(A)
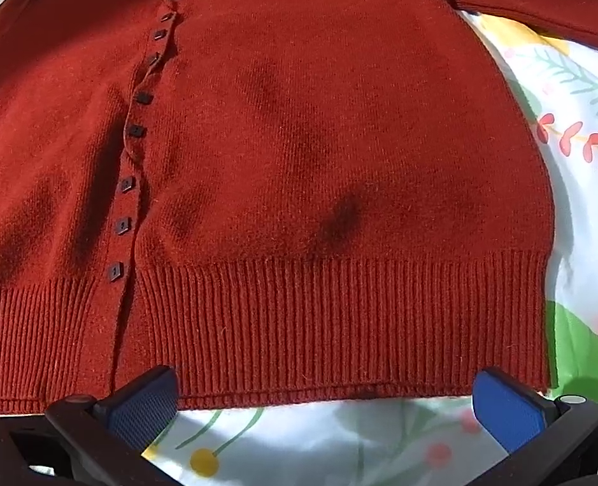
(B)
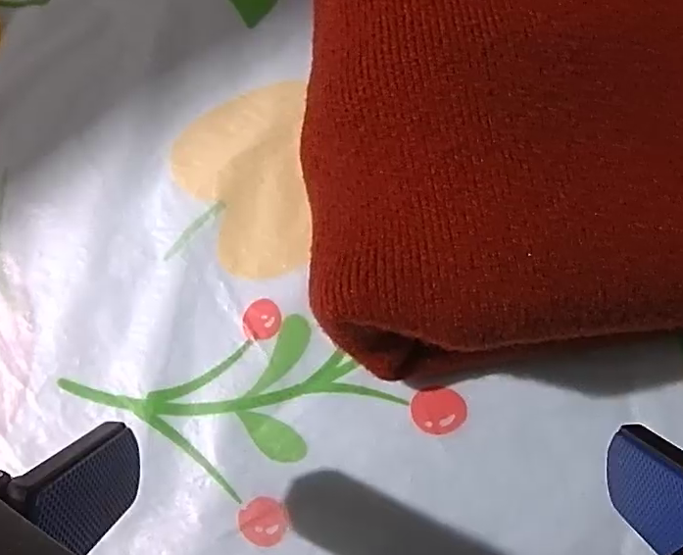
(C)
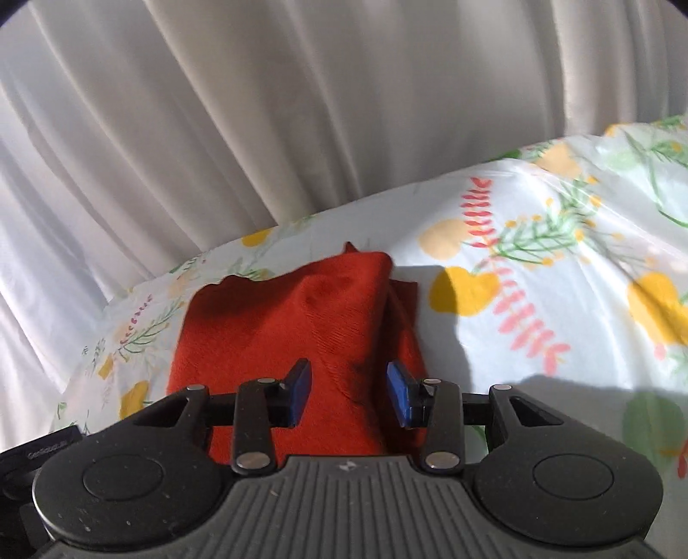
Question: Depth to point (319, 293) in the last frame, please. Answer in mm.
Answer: Approximately 260 millimeters.

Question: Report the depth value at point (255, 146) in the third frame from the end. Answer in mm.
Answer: Roughly 277 millimeters from the viewpoint.

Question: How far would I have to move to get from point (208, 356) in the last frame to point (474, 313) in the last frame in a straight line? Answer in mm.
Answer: Roughly 225 millimeters in a straight line.

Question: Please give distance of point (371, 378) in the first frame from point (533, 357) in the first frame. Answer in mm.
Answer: I'd say 79 millimeters.

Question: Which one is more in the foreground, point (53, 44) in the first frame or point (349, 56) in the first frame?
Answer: The closer one is point (349, 56) in the first frame.

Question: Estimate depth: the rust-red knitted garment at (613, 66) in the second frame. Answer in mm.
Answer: 161 millimeters from the camera.

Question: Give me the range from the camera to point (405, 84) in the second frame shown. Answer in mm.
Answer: Estimated at 158 millimeters.

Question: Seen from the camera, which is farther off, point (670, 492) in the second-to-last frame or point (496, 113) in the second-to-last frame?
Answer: Point (496, 113) in the second-to-last frame, by depth.

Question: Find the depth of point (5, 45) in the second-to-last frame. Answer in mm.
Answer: It's roughly 248 millimeters from the lens.

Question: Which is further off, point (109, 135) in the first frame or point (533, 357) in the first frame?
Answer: Farther: point (109, 135) in the first frame

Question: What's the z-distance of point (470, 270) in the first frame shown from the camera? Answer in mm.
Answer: 225 millimeters from the camera.

